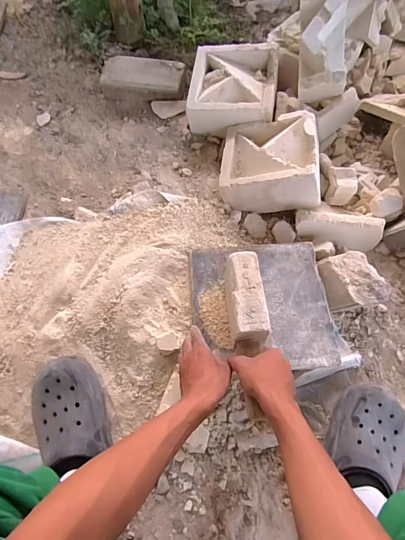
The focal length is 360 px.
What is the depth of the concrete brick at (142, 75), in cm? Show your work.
Endpoints: (100, 77), (185, 81)
Real size ≈ 22.5 cm
Apparent size = √((185 − 100)² + (81 − 77)²) = 85 px
Distance from the camera = focal length × real size ÷ apparent size = 360 × 22.5 ÷ 85 = 95.3 cm
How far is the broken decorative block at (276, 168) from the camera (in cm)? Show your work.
Endpoints: (282, 115), (282, 211)
Real size ≈ 21.6 cm
Apparent size = 211 − 115 = 96 px
Distance from the camera = focal length × real size ÷ apparent size = 360 × 21.6 ÷ 96 = 81.0 cm
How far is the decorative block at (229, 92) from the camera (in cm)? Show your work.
Endpoints: (222, 45), (222, 136)
Real size ≈ 22.5 cm
Apparent size = 136 − 45 = 91 px
Distance from the camera = focal length × real size ÷ apparent size = 360 × 22.5 ÷ 91 = 89.0 cm
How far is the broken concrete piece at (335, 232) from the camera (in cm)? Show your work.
Endpoints: (295, 224), (382, 236)
Real size ≈ 18.3 cm
Apparent size = √((382 − 295)² + (236 − 224)²) = 88 px
Distance from the camera = focal length × real size ÷ apparent size = 360 × 18.3 ÷ 88 = 74.9 cm
